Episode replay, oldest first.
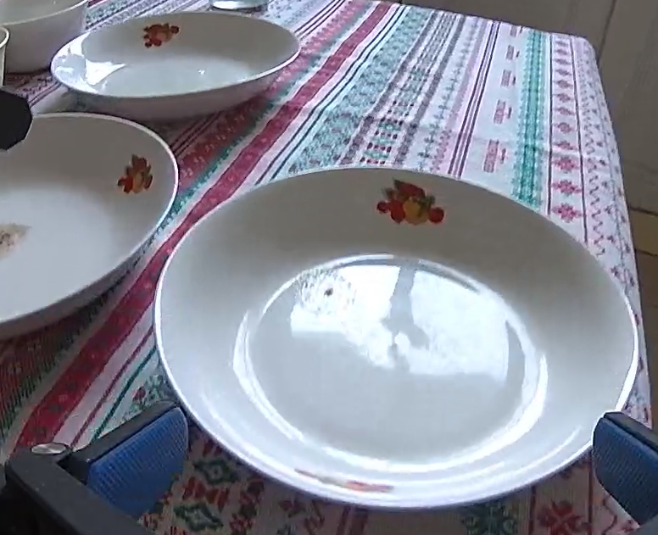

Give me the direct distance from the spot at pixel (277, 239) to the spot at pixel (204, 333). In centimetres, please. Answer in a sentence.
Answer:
That's roughly 6cm.
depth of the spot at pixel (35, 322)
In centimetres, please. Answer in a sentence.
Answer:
The spot at pixel (35, 322) sits about 22cm away.
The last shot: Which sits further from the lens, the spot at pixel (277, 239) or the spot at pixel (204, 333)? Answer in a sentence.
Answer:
The spot at pixel (277, 239) sits farther back.
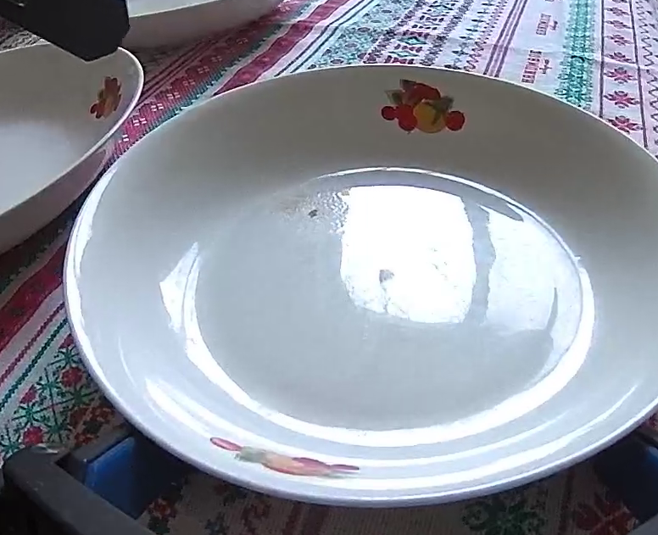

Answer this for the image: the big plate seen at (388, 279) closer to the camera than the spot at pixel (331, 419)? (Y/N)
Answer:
N
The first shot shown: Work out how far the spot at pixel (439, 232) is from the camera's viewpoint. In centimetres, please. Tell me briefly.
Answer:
Approximately 30cm.
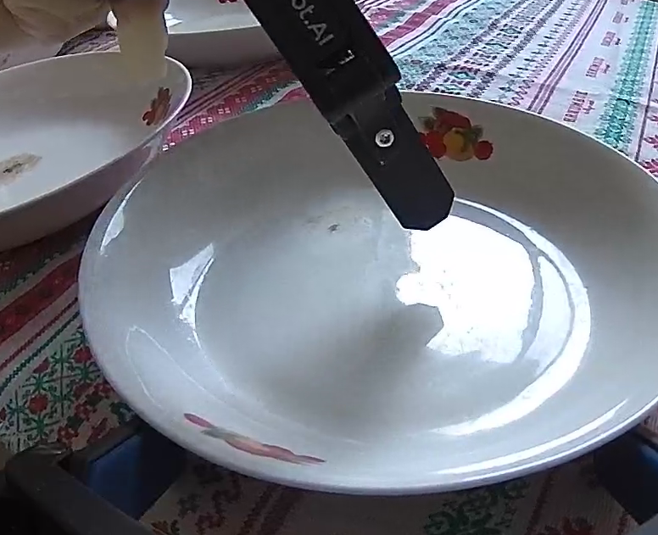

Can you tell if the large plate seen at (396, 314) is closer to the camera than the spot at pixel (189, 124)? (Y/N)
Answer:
Y
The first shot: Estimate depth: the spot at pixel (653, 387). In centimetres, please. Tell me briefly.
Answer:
About 97cm from the camera.
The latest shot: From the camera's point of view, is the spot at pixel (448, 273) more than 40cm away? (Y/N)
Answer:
N
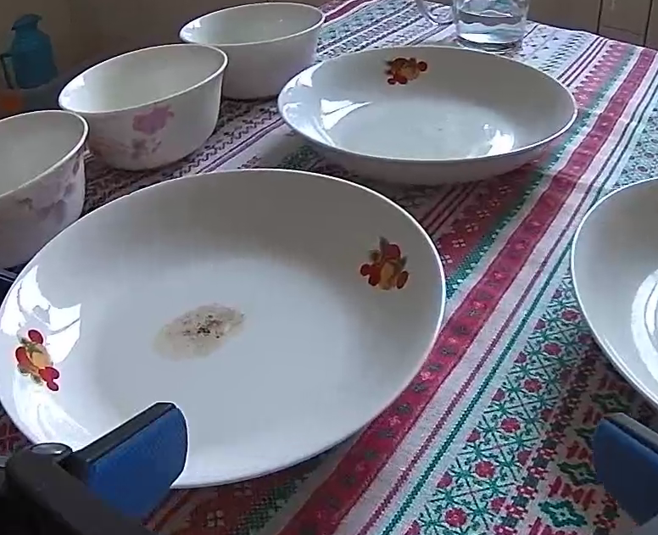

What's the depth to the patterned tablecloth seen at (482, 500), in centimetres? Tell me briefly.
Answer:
About 19cm from the camera.
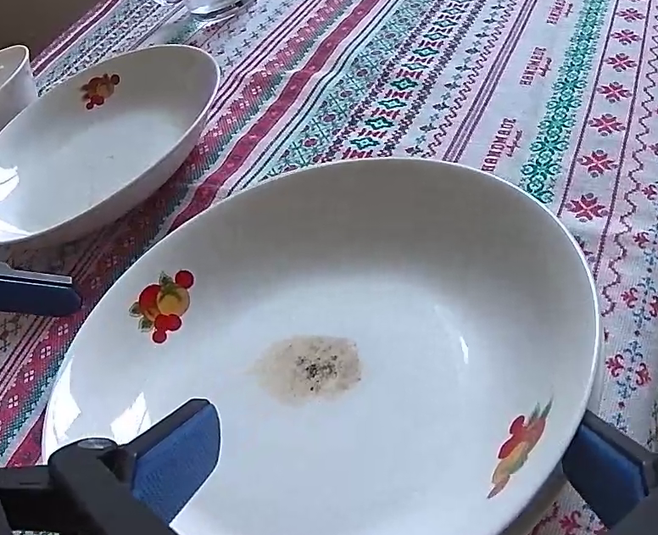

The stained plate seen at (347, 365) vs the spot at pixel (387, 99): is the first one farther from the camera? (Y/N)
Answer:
N
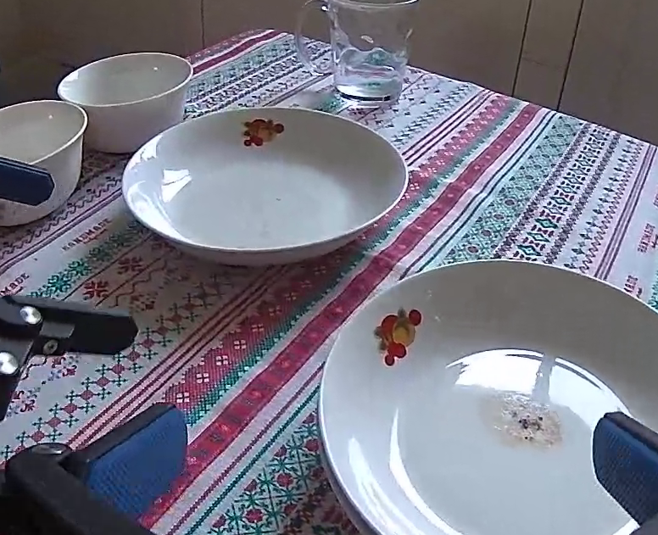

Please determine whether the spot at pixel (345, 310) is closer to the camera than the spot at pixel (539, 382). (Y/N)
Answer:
N
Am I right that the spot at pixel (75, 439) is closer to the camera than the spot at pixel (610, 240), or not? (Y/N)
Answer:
Y
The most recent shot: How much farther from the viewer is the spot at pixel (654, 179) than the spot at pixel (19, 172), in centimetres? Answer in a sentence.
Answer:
My estimate is 19cm.
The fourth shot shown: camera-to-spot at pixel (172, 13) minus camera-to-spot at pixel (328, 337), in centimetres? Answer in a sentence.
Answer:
The gap is 130cm.
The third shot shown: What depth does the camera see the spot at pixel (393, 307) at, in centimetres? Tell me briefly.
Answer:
Approximately 17cm.
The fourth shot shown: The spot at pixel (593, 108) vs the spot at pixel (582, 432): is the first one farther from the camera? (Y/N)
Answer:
Y
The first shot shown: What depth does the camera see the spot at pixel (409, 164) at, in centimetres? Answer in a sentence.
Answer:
I'd estimate 37cm.
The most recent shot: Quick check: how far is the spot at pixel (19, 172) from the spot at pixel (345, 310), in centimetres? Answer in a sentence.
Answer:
It comes to 18cm.
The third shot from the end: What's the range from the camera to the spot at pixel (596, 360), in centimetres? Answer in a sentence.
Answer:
The camera is 24cm from the spot at pixel (596, 360).
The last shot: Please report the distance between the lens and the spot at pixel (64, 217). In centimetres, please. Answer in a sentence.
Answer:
It's roughly 41cm from the lens.
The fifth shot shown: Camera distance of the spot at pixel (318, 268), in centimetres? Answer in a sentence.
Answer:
Its depth is about 22cm.
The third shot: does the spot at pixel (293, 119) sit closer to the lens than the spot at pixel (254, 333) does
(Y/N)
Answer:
N
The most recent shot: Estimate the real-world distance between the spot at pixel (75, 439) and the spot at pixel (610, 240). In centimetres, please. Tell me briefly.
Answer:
Looks like 35cm.
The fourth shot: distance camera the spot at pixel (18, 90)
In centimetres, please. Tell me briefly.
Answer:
Looks like 158cm.
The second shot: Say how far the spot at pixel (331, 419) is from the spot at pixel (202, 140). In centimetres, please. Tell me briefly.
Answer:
Roughly 12cm.
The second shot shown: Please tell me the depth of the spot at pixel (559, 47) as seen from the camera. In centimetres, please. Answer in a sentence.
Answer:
The spot at pixel (559, 47) sits about 33cm away.
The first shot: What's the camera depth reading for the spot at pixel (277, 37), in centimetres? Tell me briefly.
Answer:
Roughly 46cm.
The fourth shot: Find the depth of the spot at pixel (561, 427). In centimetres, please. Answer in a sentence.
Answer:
The spot at pixel (561, 427) sits about 21cm away.
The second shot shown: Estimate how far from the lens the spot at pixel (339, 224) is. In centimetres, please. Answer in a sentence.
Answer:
The depth is 21cm.
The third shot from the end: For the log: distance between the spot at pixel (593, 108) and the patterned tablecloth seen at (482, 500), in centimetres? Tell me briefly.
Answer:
Roughly 33cm.
